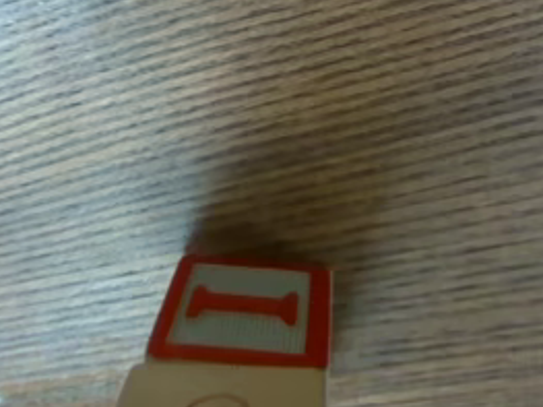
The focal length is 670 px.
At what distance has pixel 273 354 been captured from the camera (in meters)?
0.11

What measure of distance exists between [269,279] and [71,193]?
0.140ft

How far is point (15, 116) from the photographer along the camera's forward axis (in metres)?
0.12

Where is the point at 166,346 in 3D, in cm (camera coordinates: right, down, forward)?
(-1.7, 2.3, 10.9)

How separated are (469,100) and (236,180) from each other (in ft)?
0.14

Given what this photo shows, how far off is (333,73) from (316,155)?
16mm

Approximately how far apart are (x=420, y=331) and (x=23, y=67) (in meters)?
0.09

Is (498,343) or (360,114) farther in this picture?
(498,343)

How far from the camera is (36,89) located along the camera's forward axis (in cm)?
12.0

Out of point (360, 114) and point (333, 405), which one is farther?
point (333, 405)

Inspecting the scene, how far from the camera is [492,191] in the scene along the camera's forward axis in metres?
0.12

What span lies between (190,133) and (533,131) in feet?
0.20

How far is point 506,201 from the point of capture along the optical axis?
122 mm

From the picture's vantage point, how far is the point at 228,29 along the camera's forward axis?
0.11m

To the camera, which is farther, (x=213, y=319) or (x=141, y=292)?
(x=141, y=292)

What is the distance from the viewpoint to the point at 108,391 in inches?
6.17

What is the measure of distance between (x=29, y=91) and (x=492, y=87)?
8.2 centimetres

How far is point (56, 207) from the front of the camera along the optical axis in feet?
0.44

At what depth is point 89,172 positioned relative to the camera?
12.8cm

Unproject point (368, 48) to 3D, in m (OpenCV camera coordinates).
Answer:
(0.016, -0.026, 0.111)

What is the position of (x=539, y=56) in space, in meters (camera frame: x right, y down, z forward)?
(0.043, -0.024, 0.109)
